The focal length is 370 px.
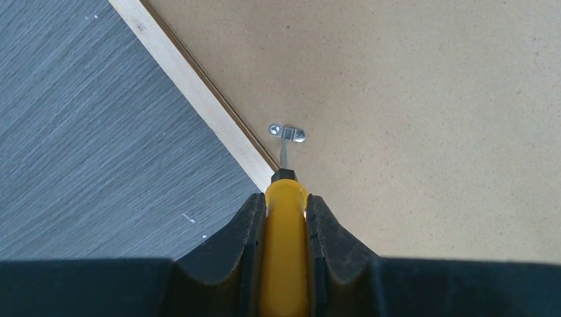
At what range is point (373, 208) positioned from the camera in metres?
0.230

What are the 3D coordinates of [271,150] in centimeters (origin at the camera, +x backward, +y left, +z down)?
(-22.7, 0.5, -0.5)

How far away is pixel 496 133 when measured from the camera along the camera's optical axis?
206mm

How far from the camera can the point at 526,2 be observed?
0.182m

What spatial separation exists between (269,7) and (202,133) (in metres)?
0.089

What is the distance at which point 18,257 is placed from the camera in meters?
0.302

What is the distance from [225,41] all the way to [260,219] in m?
0.132

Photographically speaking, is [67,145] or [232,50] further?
[67,145]

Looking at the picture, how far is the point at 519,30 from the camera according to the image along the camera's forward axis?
0.186 m

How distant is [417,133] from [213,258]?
167 mm

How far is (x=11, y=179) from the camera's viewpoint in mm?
278

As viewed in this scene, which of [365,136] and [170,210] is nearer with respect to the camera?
[365,136]

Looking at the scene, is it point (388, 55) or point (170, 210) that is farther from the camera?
point (170, 210)

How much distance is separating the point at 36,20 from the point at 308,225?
0.769ft

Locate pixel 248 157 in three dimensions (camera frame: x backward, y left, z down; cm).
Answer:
(-22.2, 1.9, 0.0)

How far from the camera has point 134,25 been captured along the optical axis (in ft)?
0.684

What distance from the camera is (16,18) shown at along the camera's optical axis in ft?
0.779
